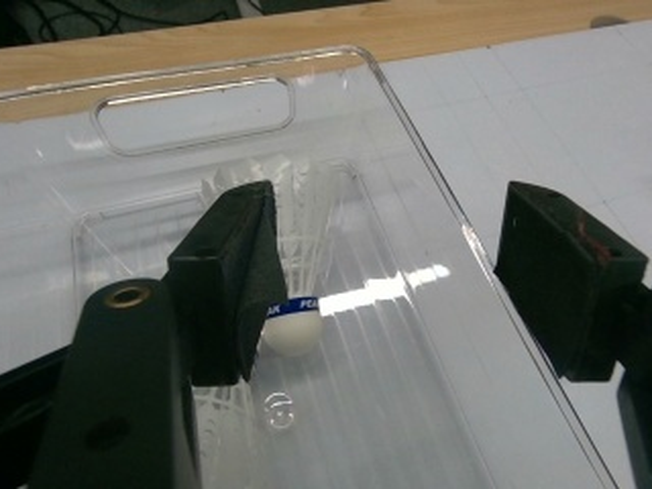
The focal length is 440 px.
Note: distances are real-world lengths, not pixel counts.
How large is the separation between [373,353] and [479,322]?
0.182ft

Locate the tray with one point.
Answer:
[388,345]

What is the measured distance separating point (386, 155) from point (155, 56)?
0.20m

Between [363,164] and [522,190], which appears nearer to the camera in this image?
[522,190]

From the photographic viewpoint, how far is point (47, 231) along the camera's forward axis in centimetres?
23.6

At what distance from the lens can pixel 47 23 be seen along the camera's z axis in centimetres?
134.9

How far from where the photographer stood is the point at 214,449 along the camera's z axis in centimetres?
18.4

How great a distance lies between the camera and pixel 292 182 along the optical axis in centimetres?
18.4

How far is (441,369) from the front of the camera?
20.1 cm

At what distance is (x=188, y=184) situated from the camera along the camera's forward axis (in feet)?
0.83

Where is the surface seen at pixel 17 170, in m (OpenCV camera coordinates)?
(-0.166, -0.040, 0.255)

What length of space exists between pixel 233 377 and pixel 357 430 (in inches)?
4.70

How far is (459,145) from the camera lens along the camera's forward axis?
274 mm

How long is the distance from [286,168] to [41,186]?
151mm

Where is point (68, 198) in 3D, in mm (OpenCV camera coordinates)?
(-135, -24, 246)

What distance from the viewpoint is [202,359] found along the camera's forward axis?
0.09m

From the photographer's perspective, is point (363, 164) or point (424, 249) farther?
point (363, 164)

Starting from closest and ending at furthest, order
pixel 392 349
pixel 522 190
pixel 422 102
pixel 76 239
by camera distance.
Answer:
1. pixel 522 190
2. pixel 392 349
3. pixel 76 239
4. pixel 422 102
